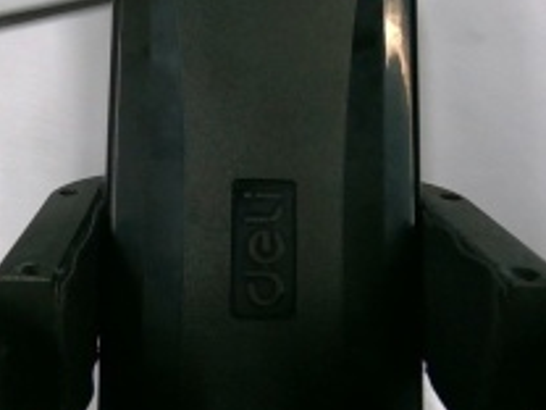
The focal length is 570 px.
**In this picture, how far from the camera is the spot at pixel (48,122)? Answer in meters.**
About 0.112 meters from the camera.

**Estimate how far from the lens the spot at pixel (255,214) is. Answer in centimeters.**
Roughly 7.9 centimeters from the viewpoint.

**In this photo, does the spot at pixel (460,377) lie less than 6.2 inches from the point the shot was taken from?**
yes

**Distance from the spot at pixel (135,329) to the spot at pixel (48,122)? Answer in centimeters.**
5.6 centimeters or so.

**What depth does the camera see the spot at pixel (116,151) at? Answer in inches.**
3.1 inches, roughly.

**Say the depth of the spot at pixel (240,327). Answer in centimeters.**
The depth is 7.8 centimeters.

